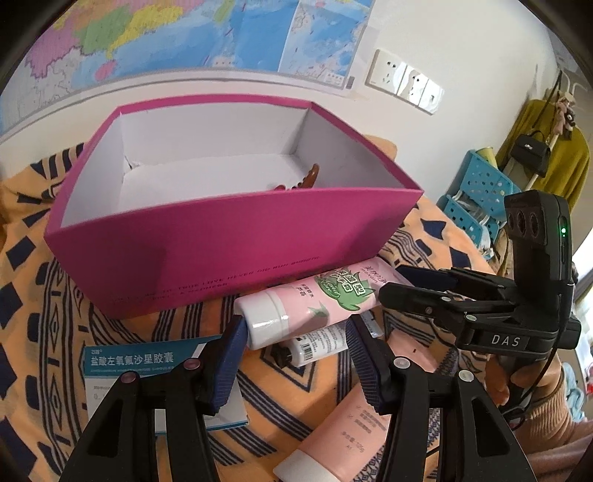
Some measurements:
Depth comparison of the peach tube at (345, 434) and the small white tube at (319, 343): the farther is the small white tube.
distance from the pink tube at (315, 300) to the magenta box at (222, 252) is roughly 2.6in
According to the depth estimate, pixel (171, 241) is 4.4in from the camera.
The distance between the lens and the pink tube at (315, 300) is 5.3in.
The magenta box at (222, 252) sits 5.5in from the camera.
